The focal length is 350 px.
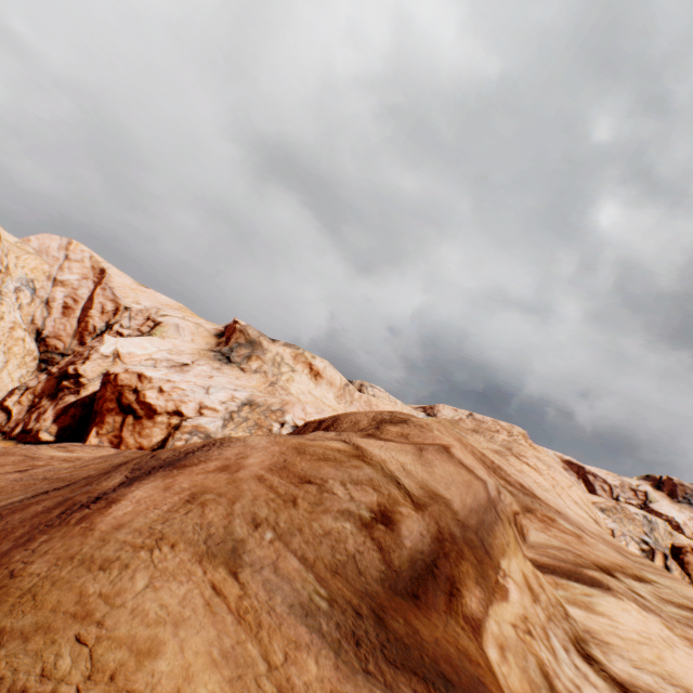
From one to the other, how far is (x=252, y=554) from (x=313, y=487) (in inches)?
47.7

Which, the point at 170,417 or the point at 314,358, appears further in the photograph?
the point at 314,358

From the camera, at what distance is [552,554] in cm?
520

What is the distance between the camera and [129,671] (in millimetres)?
1440

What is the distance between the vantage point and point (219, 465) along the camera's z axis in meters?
4.12

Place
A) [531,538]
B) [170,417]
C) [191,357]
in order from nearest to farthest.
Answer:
1. [531,538]
2. [170,417]
3. [191,357]

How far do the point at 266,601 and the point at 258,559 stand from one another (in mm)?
394

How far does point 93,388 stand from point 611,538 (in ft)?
102

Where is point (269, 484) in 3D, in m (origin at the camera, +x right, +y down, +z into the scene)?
(-0.85, 1.51, 3.79)

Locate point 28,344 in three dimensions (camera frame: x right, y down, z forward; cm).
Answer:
(-2981, -15, 3250)

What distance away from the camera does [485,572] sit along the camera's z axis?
3.78 metres

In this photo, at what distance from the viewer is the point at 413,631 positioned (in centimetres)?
271

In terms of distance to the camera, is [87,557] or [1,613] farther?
[87,557]

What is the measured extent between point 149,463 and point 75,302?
42.0 meters

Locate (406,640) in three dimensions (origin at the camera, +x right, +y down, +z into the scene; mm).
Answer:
(449, 2197, 2590)

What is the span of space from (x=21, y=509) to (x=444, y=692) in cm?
413

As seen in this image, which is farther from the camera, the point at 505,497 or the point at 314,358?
the point at 314,358

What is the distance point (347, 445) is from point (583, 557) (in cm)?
395

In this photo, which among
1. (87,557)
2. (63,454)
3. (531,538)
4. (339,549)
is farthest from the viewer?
(63,454)

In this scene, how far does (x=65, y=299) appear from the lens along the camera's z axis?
120 ft

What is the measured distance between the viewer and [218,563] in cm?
246

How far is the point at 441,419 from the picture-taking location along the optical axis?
44.2ft

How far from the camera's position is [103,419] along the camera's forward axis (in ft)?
75.4
